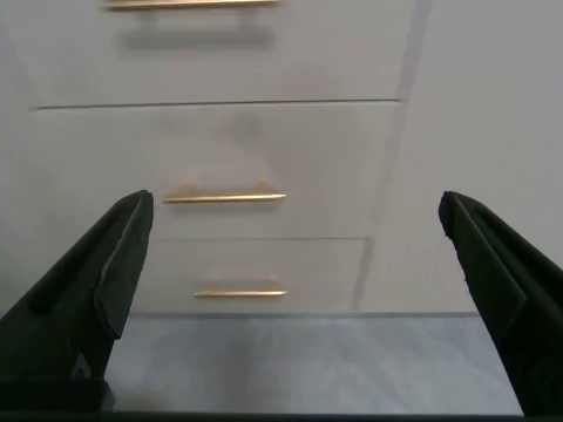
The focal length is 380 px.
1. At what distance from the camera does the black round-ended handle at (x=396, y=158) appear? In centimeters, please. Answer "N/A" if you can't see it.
N/A
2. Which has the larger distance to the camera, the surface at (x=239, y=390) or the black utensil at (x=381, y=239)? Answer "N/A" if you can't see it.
N/A
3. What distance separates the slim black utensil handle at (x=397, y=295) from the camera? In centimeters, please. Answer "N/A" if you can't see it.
N/A
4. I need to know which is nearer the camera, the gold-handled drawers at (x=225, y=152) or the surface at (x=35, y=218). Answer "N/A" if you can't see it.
the gold-handled drawers at (x=225, y=152)
